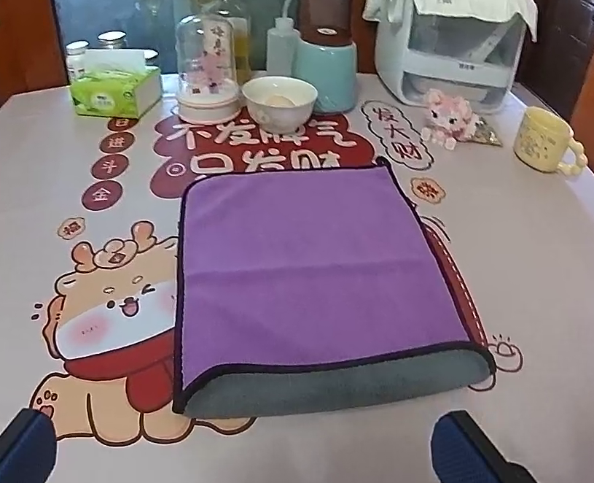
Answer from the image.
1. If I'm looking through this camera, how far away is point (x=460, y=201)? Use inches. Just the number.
23.4
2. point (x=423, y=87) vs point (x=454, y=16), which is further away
point (x=423, y=87)
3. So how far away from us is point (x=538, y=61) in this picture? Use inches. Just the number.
117.1
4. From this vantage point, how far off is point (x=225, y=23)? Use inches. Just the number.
28.3
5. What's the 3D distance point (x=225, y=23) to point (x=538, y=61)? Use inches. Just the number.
126.9
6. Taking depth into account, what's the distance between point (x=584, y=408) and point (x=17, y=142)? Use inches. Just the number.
34.6
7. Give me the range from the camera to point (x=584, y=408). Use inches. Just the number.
14.7
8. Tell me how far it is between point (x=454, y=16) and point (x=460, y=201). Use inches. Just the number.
12.5
